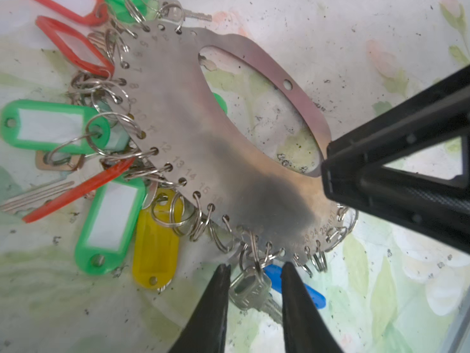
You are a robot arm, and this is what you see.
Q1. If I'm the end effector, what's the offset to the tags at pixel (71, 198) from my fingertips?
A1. Seen from the gripper's frame, the fingertips reach the tags at pixel (71, 198) by moving 9.3 cm to the left, 1.9 cm up and 2.8 cm forward.

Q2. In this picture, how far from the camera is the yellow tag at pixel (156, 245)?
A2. The range from the camera to the yellow tag at pixel (156, 245) is 11.6 cm.

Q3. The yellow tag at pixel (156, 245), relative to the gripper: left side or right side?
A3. Relative to my fingers, the yellow tag at pixel (156, 245) is on my left.

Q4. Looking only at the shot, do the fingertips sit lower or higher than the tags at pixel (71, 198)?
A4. The fingertips are lower in the shot.

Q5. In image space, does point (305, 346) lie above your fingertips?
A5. No.

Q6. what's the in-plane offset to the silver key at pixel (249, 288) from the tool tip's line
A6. Aiming the tool tip at the silver key at pixel (249, 288) without moving forward requires 0.3 cm to the left and 2.9 cm down.

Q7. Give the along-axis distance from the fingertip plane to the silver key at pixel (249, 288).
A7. Ignoring sideways offset, the silver key at pixel (249, 288) is ahead of the fingertips along the tool axis by 1.5 cm.

